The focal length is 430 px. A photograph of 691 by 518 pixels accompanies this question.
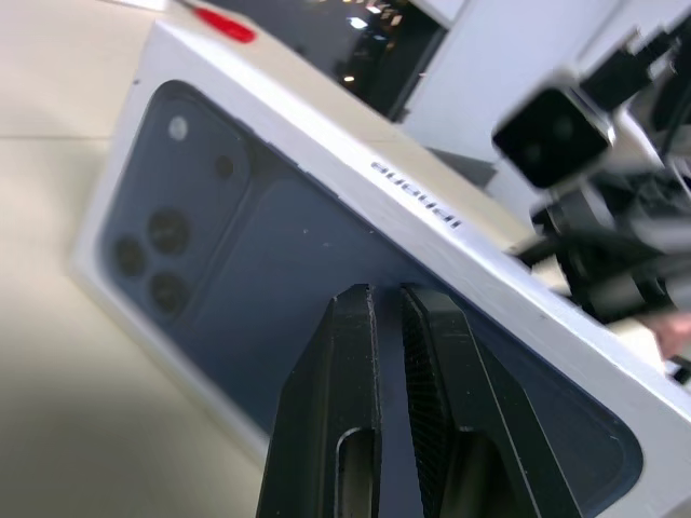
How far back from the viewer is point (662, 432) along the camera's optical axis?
3.68 inches

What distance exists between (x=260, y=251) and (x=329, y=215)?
0.95 inches

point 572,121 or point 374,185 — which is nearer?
point 374,185

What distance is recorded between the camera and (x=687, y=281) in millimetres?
148

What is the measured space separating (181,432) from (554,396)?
0.361 ft

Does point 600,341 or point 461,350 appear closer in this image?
point 461,350

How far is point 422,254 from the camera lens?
10.6 centimetres

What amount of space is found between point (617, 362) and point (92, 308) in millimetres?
167

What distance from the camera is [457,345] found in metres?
0.07

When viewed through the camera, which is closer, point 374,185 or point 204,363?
point 374,185

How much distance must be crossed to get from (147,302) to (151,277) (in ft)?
0.05

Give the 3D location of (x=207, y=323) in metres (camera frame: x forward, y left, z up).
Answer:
(0.134, 0.044, -0.019)

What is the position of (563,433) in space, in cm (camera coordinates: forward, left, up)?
(10.2, -5.2, -4.2)

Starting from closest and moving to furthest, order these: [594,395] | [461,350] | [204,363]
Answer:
[461,350] < [594,395] < [204,363]

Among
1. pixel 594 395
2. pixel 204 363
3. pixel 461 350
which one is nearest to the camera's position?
pixel 461 350

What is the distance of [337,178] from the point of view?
0.364 ft

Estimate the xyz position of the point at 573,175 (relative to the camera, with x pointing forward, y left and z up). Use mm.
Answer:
(188, -101, 39)

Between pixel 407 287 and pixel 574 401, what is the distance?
4.8 centimetres

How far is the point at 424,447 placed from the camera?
6.9 centimetres

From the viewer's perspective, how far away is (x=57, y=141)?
22.1cm

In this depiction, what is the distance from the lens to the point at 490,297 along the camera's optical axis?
0.335ft

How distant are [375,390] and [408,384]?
21 millimetres

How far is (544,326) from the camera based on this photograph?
0.324 ft
